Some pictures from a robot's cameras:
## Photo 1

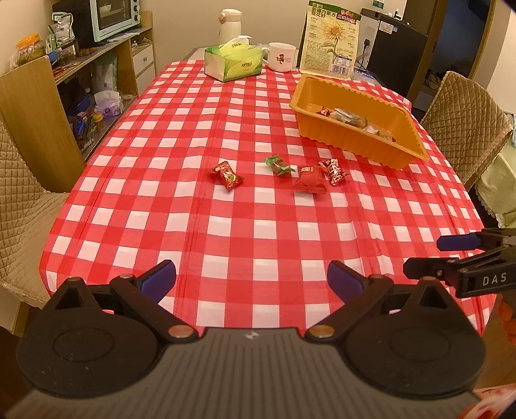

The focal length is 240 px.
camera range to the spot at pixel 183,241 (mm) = 275
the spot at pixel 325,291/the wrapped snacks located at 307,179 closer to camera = spot at pixel 325,291
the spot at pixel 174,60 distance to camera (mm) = 1283
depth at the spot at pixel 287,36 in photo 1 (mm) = 1152
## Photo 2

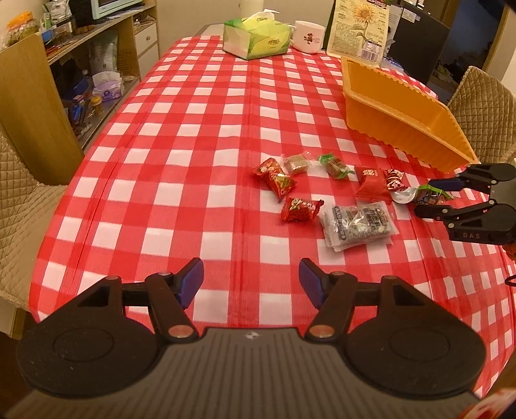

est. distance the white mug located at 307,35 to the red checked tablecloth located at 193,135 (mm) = 462
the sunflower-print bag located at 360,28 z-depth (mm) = 517
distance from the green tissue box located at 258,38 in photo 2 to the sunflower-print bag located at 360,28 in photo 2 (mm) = 357
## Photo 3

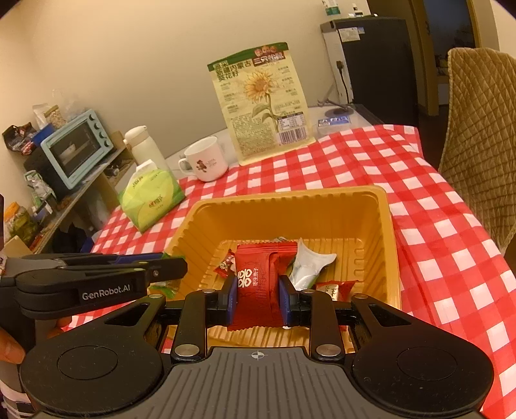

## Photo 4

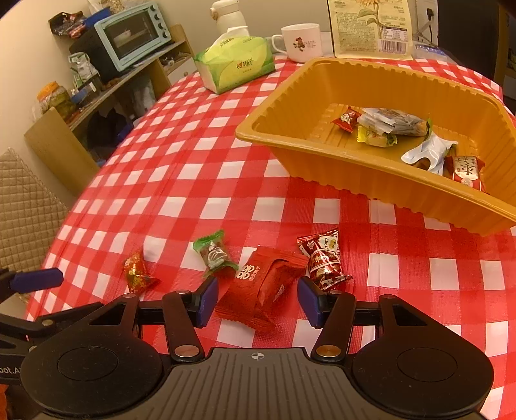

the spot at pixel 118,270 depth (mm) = 225
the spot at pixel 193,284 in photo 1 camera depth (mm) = 244
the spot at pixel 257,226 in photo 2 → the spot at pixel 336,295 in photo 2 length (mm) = 154
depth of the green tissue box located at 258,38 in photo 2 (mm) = 433
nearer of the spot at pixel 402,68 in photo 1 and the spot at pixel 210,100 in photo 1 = spot at pixel 210,100 in photo 1
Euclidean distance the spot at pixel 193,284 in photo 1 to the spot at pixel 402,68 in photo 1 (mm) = 1337
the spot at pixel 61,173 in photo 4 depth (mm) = 800
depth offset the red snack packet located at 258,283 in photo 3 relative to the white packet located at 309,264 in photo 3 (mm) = -139
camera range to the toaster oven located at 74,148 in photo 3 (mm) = 939
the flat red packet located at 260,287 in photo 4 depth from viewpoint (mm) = 155
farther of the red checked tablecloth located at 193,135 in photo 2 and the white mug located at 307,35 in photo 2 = white mug
